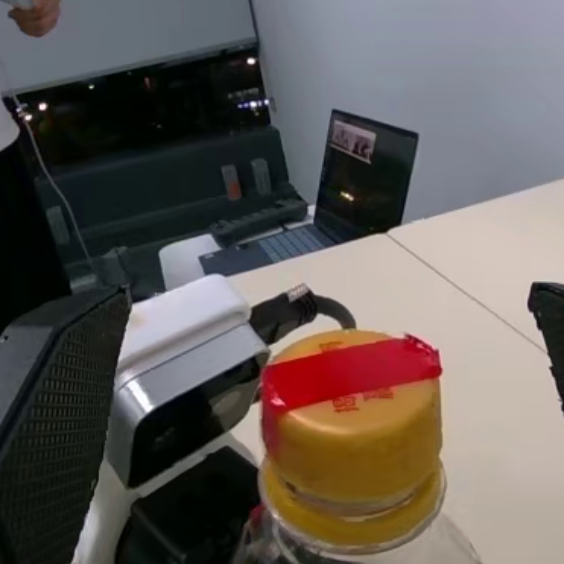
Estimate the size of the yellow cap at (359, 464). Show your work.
Actual size ≈ 2.6 cm
Endpoints: (264, 473), (438, 457)
Size in the image = √((438 − 264)² + (473 − 457)²) = 175 px
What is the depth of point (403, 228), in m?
0.67
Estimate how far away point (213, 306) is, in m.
0.15
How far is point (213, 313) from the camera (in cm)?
15.0
